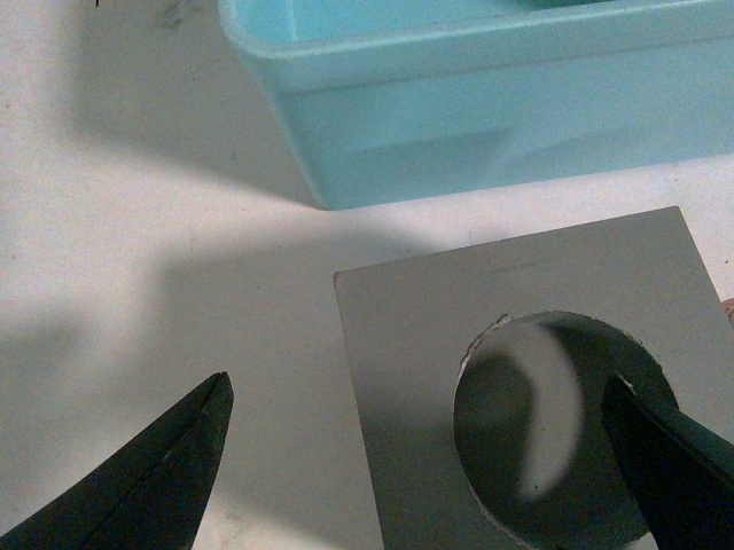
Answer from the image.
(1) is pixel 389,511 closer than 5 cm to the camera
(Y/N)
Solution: N.
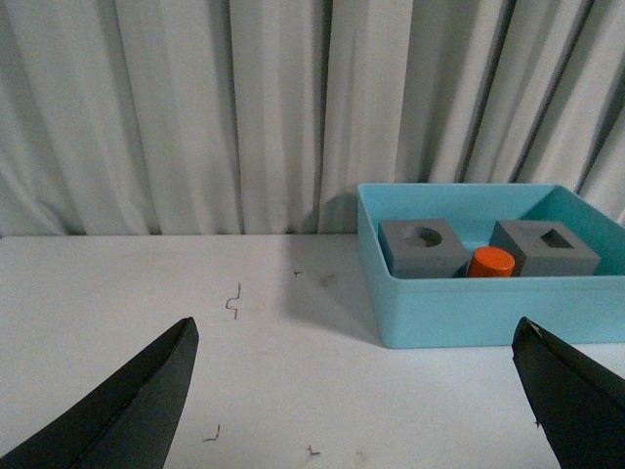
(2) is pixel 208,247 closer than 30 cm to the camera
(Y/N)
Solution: N.
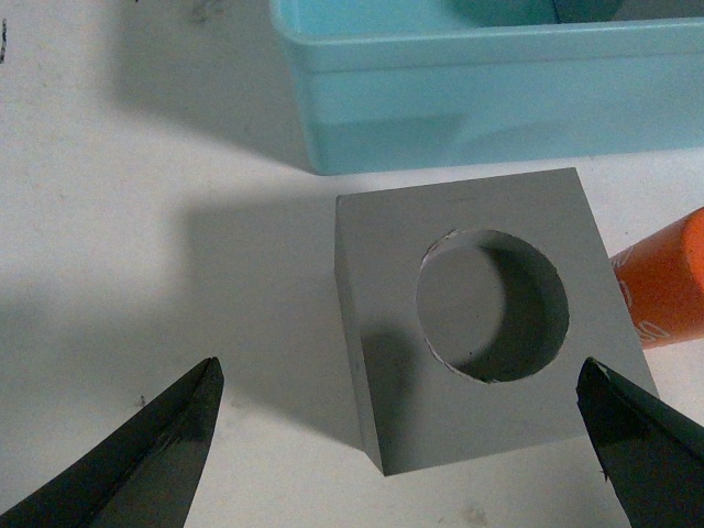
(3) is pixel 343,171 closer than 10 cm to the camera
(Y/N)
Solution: N.
